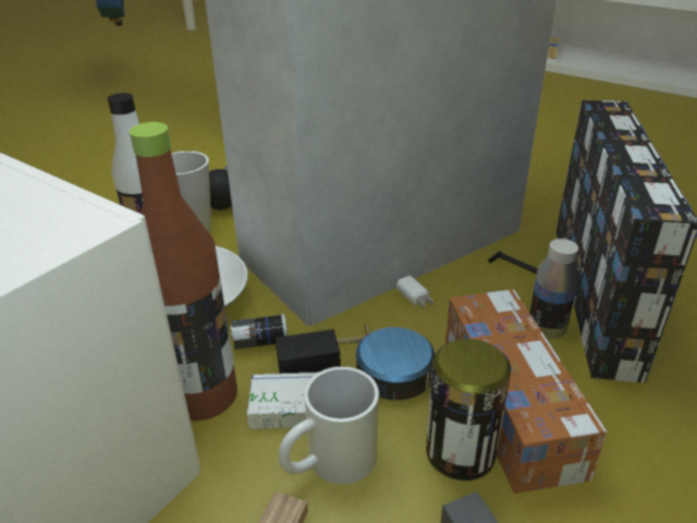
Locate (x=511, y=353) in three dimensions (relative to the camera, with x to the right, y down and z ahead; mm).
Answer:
(161, 91, 633)

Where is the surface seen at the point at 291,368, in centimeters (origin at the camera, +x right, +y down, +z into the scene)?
(-6.1, 11.5, 68.7)

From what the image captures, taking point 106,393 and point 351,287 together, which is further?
point 351,287

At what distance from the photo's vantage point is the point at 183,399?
21.77 inches

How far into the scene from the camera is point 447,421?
55.4 cm

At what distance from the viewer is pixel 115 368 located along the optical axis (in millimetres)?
471

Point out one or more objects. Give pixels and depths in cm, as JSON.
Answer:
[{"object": "box", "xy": [538, 396], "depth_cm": 58.6}, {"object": "bottle", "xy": [185, 278], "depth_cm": 55.9}, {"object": "can", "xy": [466, 408], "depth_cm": 53.5}]

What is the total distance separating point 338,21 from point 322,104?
7.9 cm

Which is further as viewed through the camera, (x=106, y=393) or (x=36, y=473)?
(x=106, y=393)

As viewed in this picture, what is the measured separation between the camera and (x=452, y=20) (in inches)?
26.94

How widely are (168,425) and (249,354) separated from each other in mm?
201

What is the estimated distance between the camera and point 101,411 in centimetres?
47.4

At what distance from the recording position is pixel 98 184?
108.8 centimetres

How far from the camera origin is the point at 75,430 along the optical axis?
0.46 metres

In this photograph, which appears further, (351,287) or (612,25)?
(612,25)

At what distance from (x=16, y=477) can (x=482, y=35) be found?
0.62 meters

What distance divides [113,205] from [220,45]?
31.5 centimetres

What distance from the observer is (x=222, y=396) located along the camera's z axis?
655mm
